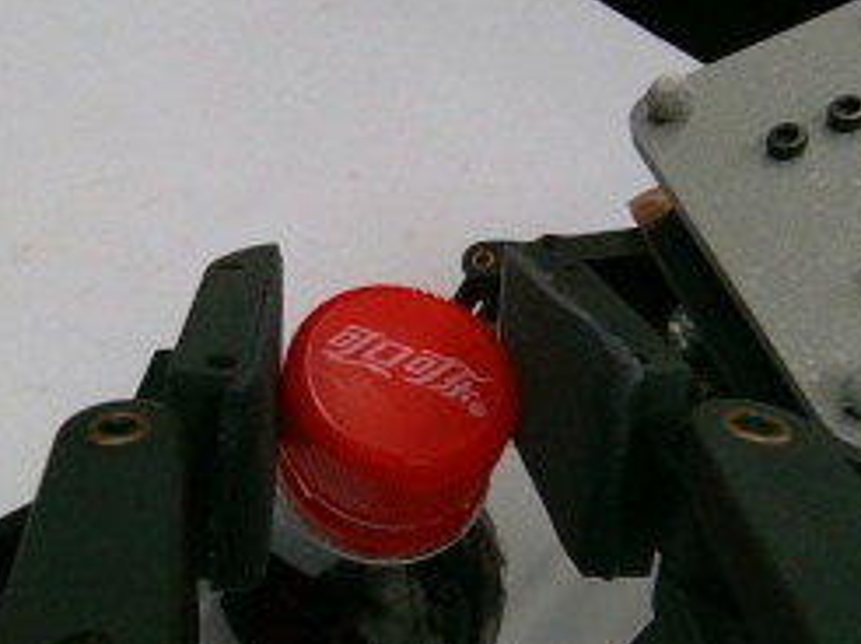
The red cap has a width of 29 mm.
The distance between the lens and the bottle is 124 mm.
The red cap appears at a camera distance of 99 mm.
